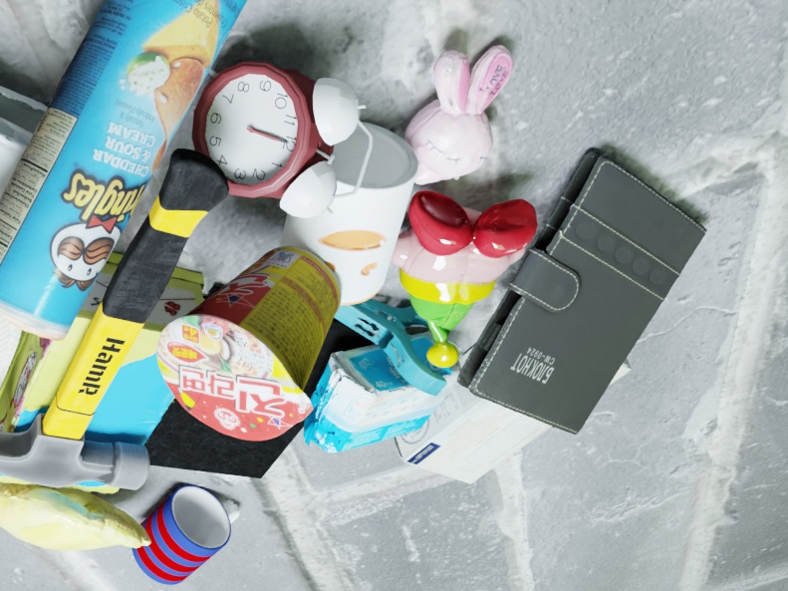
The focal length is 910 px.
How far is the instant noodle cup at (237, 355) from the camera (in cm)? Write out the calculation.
Endpoints: (175, 402), (339, 284)
Physical span ≈ 13.5 cm
Span in pixels = √((339 - 175)² + (402 - 284)²) = 202 px
Depth = focal length · physical span / span in pixels = 910 · 13.5 / 202 = 60.8 cm
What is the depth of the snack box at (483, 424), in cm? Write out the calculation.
Endpoints: (396, 443), (550, 425)
Physical span ≈ 14.8 cm
Span in pixels = √((550 - 396)² + (443 - 425)²) = 155 px
Depth = focal length · physical span / span in pixels = 910 · 14.8 / 155 = 86.9 cm
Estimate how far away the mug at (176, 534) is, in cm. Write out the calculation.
Endpoints: (142, 571), (219, 499)
Physical span ≈ 11.0 cm
Span in pixels = √((219 - 142)² + (571 - 499)²) = 105 px
Depth = focal length · physical span / span in pixels = 910 · 11.0 / 105 = 95.3 cm
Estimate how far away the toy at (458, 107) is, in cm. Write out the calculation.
Endpoints: (457, 50), (422, 185)
Physical span ≈ 9.6 cm
Span in pixels = √((457 - 422)² + (185 - 50)²) = 139 px
Depth = focal length · physical span / span in pixels = 910 · 9.6 / 139 = 62.8 cm
